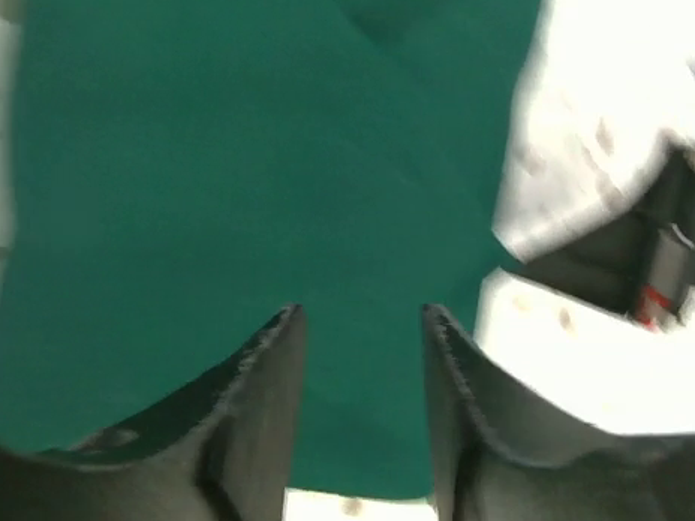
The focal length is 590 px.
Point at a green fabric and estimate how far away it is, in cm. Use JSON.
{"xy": [277, 39], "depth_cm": 28.8}
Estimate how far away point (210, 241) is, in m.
0.294
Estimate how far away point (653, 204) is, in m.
0.305
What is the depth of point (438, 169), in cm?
35.5
